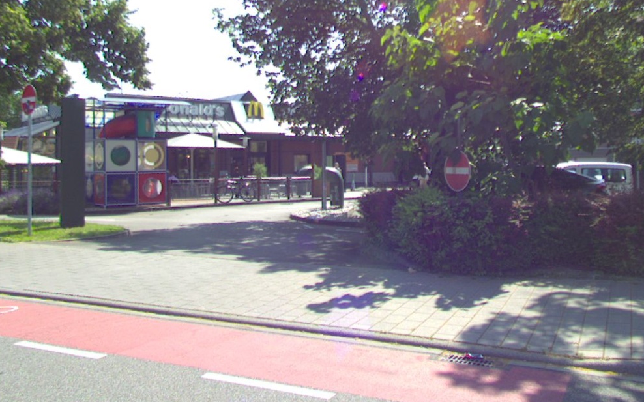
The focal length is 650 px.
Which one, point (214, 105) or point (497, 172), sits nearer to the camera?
point (497, 172)

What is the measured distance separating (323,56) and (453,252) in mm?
9410

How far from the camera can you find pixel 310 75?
20.5 m

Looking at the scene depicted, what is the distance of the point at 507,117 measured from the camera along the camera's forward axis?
908 centimetres

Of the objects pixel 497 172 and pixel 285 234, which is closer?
pixel 497 172

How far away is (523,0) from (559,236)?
3.40 m

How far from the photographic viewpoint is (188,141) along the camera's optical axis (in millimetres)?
31927

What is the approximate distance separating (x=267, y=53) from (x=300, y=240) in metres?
6.17

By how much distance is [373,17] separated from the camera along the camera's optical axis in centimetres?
1793

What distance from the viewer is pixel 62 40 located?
16.4m

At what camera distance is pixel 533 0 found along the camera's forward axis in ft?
32.9

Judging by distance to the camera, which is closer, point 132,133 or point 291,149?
point 132,133

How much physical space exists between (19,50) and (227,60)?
5.26 meters

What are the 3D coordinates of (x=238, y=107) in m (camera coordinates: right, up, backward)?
(-5.02, 5.49, -38.85)

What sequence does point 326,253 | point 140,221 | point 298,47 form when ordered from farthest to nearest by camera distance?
1. point 140,221
2. point 298,47
3. point 326,253

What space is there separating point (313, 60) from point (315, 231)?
4469 millimetres

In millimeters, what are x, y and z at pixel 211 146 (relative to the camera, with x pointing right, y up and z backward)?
(-5441, 2615, -32036)

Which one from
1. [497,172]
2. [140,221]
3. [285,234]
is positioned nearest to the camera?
[497,172]

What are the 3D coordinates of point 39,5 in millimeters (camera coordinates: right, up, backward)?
(-8144, 5479, -18440)

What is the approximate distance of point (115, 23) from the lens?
17.0m

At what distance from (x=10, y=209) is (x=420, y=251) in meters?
20.1

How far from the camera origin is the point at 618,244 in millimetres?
7683

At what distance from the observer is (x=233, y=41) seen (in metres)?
18.2
